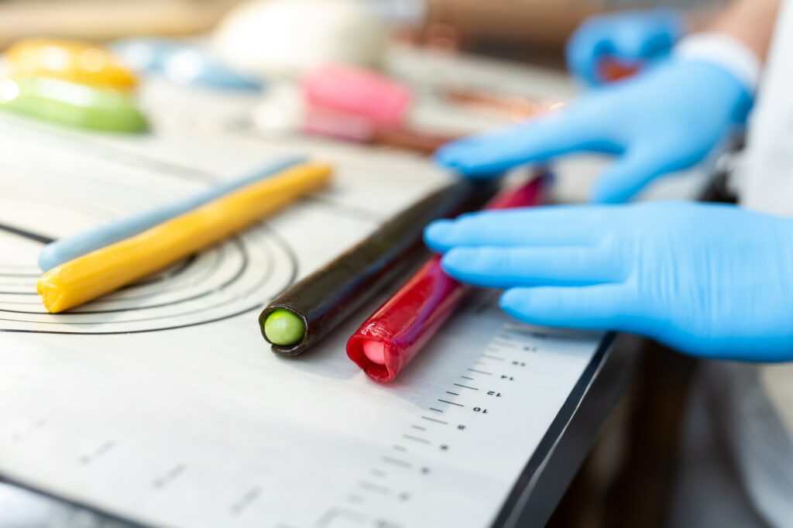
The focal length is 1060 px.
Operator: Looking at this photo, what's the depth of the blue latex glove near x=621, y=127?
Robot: 0.665 meters
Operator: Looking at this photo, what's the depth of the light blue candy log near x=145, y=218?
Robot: 0.491 meters
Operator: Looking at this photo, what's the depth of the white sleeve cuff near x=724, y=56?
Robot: 0.716 meters
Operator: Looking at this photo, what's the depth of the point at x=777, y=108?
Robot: 0.610 meters
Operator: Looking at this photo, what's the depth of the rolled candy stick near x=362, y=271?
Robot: 0.467 meters
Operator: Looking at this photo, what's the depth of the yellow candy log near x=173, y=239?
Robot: 0.482 meters
